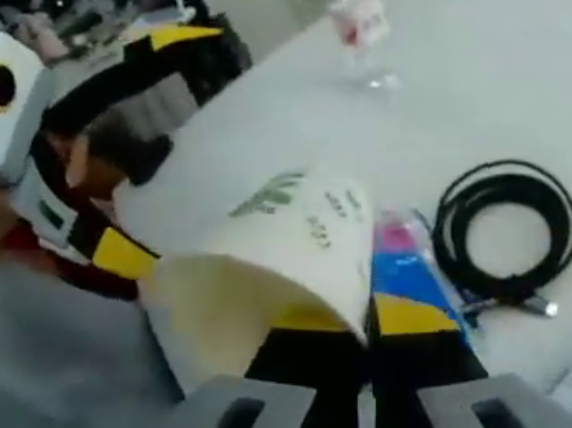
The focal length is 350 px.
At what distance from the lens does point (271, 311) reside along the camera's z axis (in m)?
0.096

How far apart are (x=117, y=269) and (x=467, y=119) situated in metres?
0.312

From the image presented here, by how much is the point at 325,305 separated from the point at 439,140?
10.35 inches

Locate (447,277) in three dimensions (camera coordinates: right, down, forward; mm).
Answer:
(107, 47, 219)

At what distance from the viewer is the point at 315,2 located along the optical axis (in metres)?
2.960

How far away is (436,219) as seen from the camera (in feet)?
0.830

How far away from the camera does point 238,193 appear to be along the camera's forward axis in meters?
0.396

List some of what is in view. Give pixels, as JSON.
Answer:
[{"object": "cable", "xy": [505, 231]}, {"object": "water bottle", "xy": [360, 37]}]

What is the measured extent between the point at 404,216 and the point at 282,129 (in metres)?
0.217

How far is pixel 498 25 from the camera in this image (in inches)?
13.76

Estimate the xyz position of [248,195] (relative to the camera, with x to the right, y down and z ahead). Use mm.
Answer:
(-42, -20, 385)

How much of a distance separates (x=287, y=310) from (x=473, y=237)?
0.626 feet

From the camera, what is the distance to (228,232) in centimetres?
9.9

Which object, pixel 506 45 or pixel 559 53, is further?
pixel 506 45

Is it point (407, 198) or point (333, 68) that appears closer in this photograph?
point (407, 198)

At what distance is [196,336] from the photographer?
0.109m

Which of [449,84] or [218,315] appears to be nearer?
[218,315]

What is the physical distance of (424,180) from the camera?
0.281 meters
